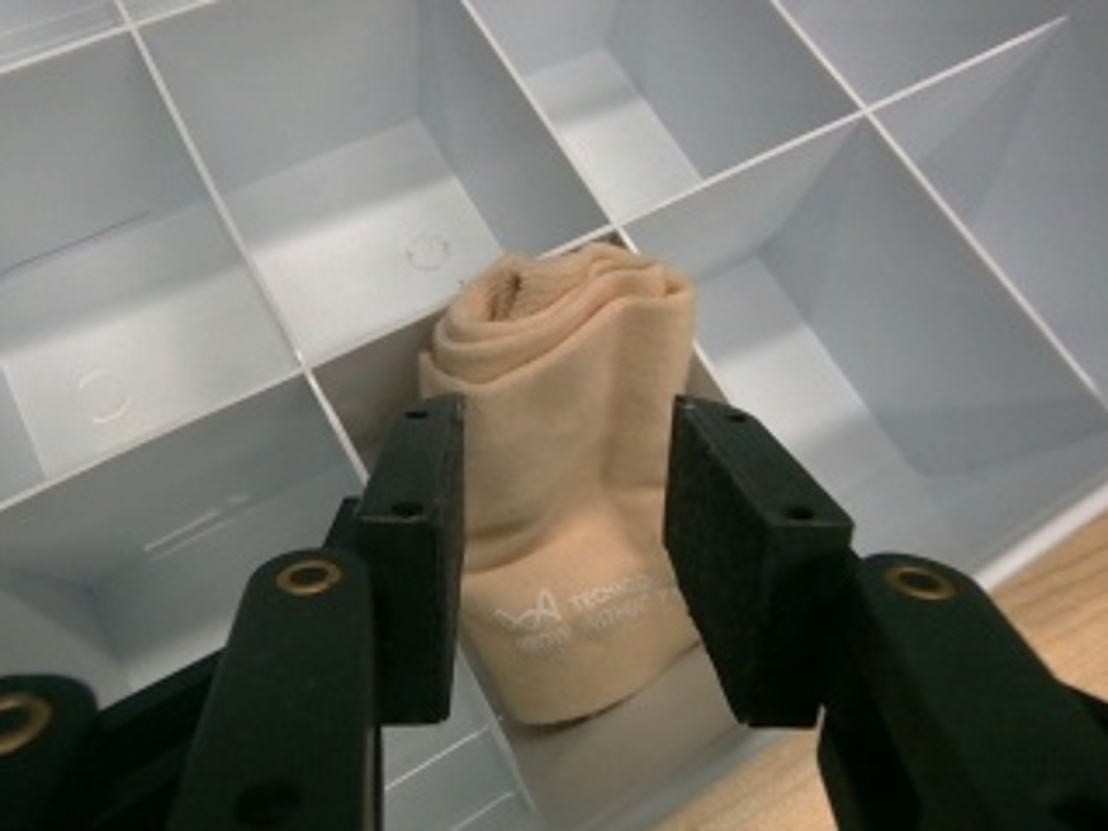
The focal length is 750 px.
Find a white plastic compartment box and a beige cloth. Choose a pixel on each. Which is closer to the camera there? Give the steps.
White plastic compartment box: pixel (136, 212), depth: about 18.4 cm
Beige cloth: pixel (562, 337), depth: about 12.1 cm
Compare the depths: 12.1 < 18.4
Closer: beige cloth
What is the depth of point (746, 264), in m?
0.200
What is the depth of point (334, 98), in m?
0.183
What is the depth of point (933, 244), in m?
0.150
